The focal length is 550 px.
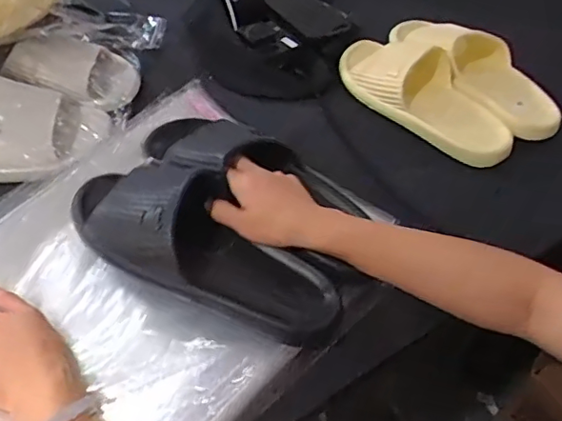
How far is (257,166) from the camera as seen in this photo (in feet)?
1.77

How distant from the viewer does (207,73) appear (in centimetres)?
75.6

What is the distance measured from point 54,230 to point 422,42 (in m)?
0.54

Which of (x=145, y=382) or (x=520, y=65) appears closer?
(x=145, y=382)

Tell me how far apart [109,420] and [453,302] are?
0.31 m

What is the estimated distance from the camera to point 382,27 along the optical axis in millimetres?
1014

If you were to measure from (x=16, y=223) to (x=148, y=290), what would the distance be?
0.523 ft

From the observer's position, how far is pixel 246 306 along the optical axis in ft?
1.57

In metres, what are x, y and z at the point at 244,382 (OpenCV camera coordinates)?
(-0.030, 0.139, 0.449)

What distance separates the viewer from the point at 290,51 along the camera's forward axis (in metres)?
0.75

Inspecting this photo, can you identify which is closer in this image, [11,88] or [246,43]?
[11,88]

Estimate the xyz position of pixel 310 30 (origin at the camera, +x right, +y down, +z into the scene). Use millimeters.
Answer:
(45, -277, 852)

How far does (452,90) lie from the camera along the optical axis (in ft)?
2.43

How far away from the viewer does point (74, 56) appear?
2.250 feet

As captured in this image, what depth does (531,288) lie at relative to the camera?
19.10 inches

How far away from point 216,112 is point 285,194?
18.4 centimetres

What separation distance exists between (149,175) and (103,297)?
0.410 ft

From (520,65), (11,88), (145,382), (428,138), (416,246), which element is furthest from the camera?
(520,65)

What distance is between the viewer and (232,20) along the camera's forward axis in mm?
769

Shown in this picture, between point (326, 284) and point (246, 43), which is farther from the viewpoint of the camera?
point (246, 43)

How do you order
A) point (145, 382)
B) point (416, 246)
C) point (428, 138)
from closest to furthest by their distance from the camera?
point (145, 382) < point (416, 246) < point (428, 138)

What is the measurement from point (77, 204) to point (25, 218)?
5.9 centimetres

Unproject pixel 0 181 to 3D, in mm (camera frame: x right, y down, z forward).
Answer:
(-307, -32, 606)
